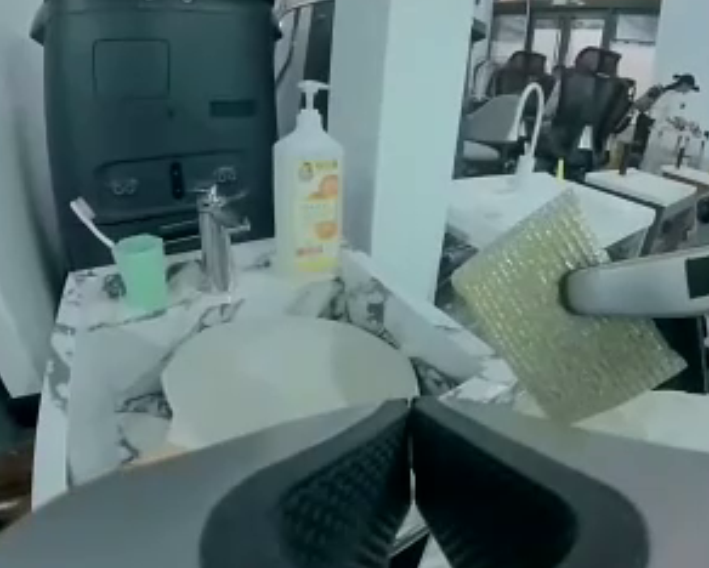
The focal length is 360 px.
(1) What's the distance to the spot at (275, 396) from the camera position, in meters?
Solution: Around 0.551 m.
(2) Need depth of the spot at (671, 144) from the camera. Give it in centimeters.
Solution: Around 327.6 cm.
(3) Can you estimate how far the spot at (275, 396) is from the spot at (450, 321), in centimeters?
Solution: Around 28.5 cm.
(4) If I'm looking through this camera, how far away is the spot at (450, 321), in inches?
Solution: Around 17.7 in.
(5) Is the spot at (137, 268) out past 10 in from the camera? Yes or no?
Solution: Yes.
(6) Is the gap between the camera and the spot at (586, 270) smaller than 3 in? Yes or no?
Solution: No.
